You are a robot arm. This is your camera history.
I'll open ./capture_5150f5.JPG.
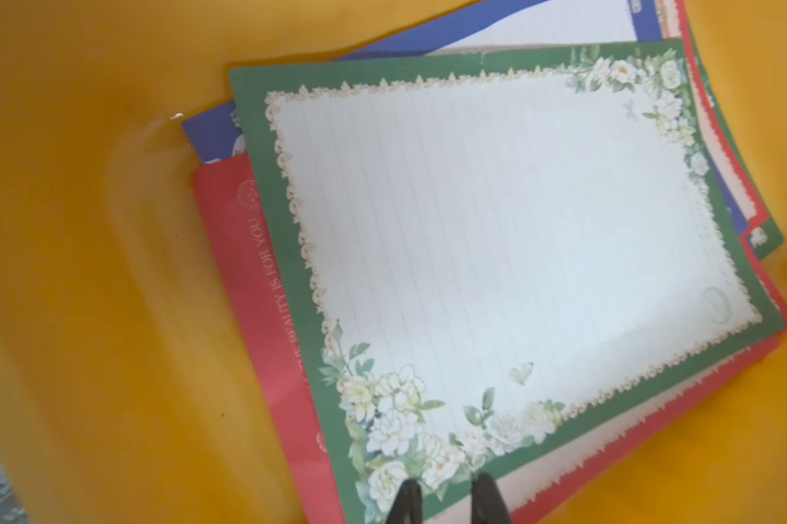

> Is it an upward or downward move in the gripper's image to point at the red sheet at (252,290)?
Up.
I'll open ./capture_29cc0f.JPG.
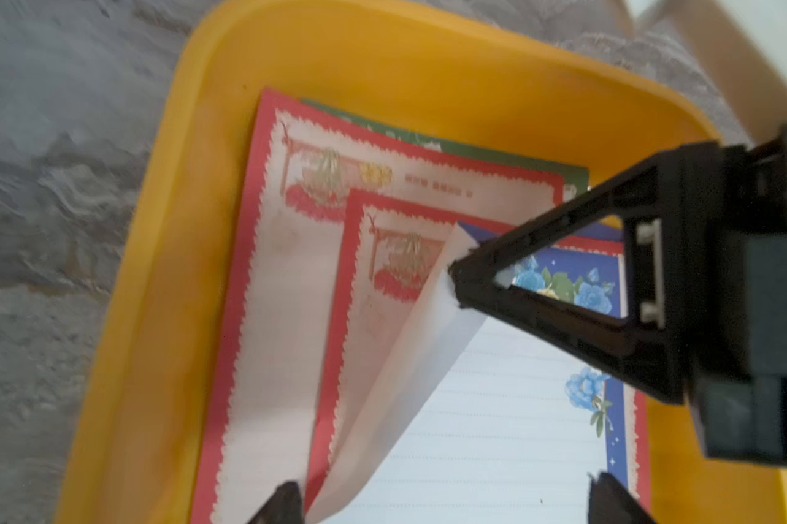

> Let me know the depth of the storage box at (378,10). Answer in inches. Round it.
Approximately 6 in.
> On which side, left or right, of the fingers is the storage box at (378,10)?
Left.
